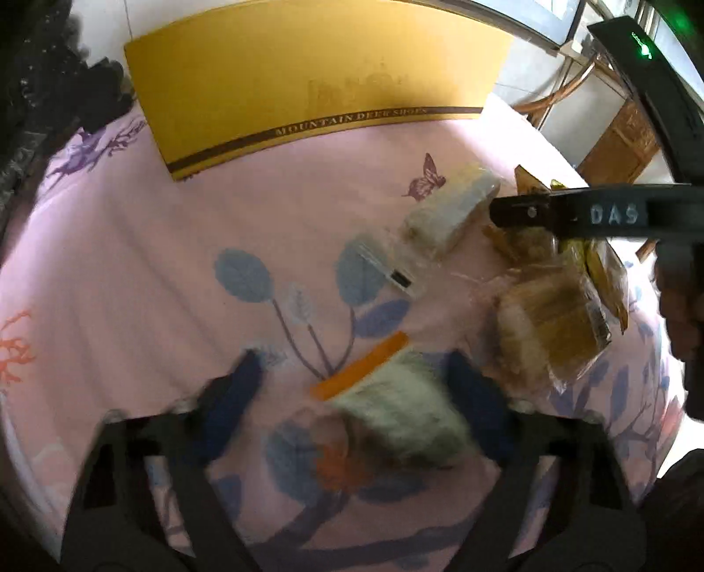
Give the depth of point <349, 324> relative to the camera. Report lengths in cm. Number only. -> 13.6
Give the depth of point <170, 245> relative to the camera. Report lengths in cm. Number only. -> 14.7
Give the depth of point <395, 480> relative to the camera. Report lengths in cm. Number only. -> 10.1
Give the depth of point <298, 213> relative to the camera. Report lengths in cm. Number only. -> 16.6
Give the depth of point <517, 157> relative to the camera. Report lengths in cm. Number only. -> 23.2
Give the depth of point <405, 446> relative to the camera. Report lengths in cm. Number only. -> 10.2
